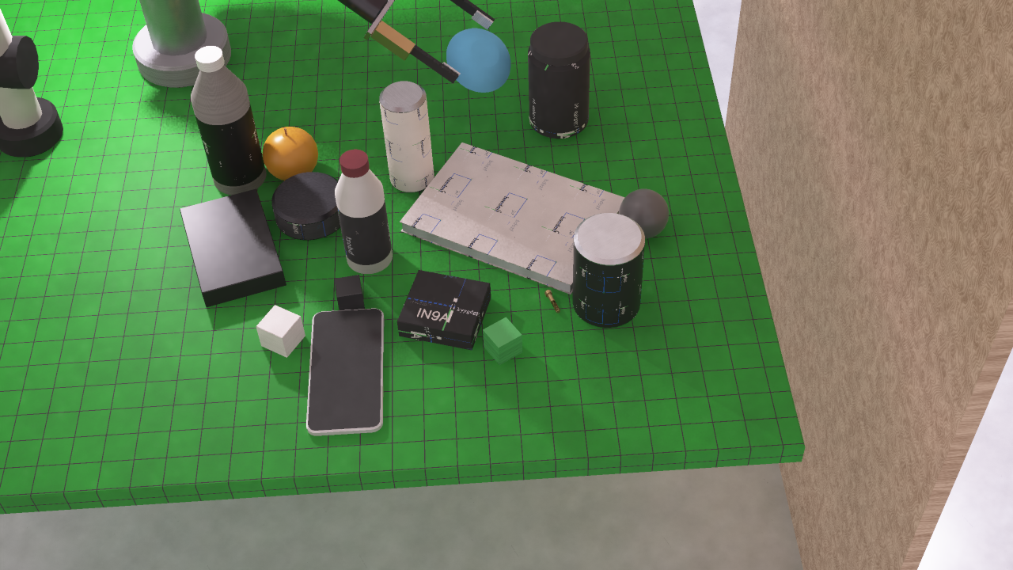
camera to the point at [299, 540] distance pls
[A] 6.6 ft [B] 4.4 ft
A
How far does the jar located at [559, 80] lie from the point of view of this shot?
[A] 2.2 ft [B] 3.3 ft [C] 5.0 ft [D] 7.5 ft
C
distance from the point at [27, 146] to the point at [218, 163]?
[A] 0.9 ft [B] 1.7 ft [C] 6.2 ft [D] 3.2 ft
A
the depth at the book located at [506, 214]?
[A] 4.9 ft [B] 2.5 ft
A
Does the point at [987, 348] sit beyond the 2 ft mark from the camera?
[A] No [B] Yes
B
